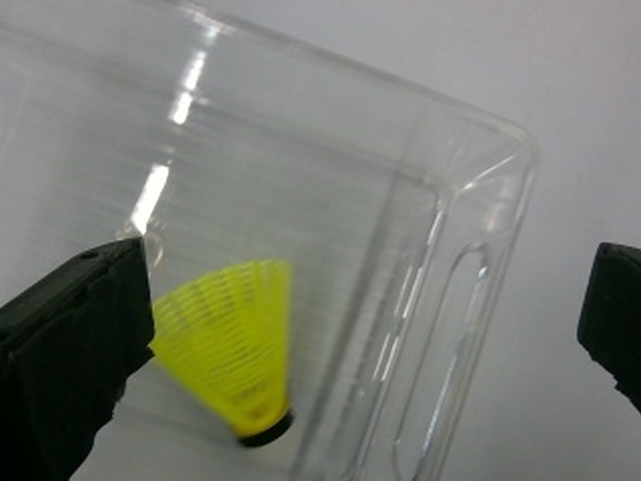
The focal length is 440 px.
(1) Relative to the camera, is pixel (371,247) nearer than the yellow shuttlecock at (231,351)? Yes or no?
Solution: no
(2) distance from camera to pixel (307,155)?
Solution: about 206 mm
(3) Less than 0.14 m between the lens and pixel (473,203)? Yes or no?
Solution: no
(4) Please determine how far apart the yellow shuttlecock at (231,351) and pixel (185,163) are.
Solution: about 90 mm
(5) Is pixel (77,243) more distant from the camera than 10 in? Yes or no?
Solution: no
